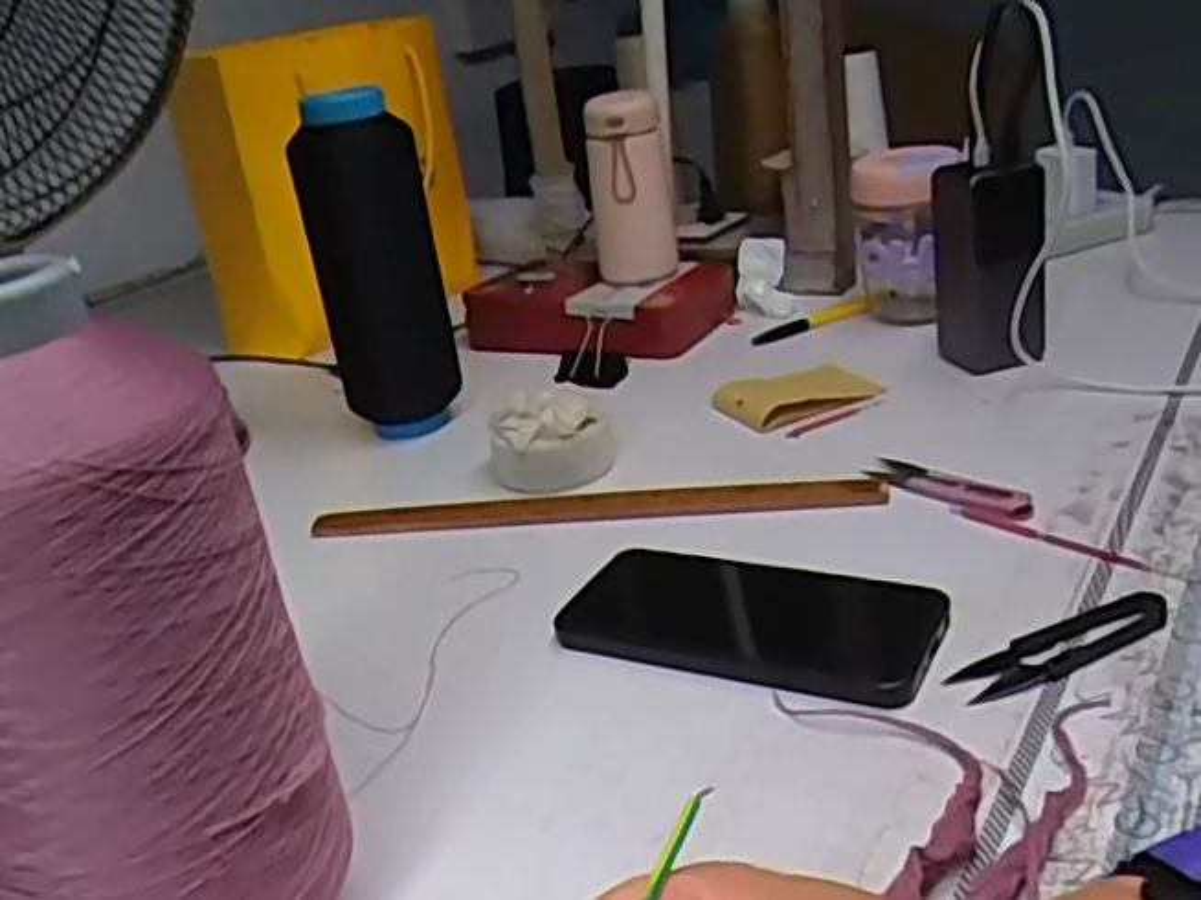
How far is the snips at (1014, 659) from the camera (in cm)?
45.3
